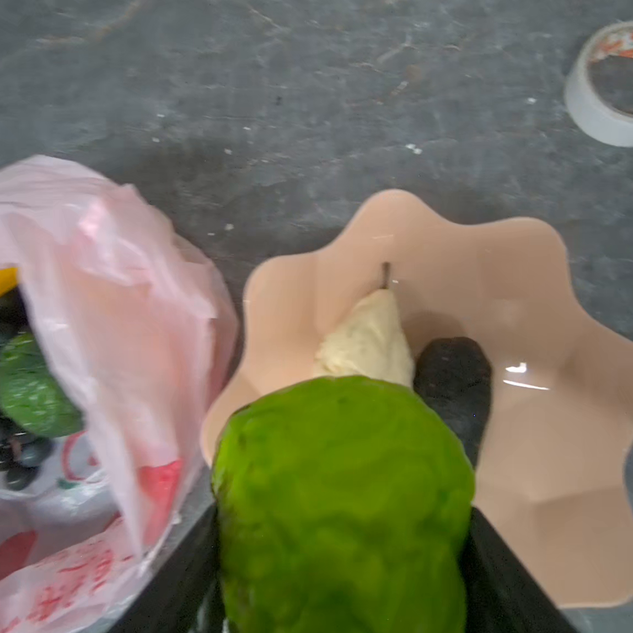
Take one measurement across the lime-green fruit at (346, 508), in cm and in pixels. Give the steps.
Physical size ~ 5.7 cm
Edges: (219, 508), (470, 508)
Size in pixels = 470 - 219 = 251 px
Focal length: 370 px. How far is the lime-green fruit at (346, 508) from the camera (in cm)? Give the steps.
Distance = focal length * physical size / size in pixels = 370 * 5.7 / 251 = 8.4 cm
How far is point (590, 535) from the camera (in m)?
0.201
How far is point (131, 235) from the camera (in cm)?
17.8
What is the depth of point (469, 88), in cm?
32.8
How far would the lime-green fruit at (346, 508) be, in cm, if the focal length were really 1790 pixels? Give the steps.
Distance = focal length * physical size / size in pixels = 1790 * 5.7 / 251 = 40.6 cm
